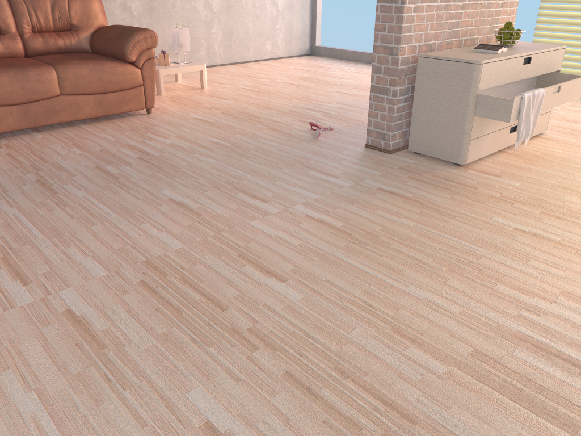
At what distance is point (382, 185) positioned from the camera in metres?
2.72

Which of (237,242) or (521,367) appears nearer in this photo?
(521,367)

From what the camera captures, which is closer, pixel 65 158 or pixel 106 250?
pixel 106 250

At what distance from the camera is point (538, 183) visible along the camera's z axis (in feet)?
9.10

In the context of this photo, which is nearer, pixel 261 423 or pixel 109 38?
pixel 261 423

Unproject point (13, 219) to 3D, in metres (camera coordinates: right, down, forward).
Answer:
(-1.27, 0.01, 2.31)

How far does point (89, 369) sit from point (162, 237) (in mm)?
815

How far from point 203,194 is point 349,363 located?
4.60ft

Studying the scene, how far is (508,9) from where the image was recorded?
3.65 metres

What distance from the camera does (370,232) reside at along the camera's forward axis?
87.4 inches

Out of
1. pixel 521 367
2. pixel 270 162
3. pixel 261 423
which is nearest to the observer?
pixel 261 423

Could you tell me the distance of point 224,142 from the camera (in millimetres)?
3427

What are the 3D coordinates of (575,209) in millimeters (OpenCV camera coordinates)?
(1390, -40, 2458)

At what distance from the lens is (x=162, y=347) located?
1515 millimetres

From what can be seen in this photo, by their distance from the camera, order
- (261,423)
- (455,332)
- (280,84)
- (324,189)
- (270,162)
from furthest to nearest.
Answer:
(280,84) > (270,162) > (324,189) > (455,332) > (261,423)

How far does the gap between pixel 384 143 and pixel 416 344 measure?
1.91 meters

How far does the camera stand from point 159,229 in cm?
223

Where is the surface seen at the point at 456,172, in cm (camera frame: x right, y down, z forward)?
(96, -26, 292)

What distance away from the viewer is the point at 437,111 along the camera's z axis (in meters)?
3.01

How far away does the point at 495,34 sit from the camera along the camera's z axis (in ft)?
11.0

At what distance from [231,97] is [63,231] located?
9.29 feet

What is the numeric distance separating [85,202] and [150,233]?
52 centimetres

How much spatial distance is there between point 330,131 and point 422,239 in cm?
171
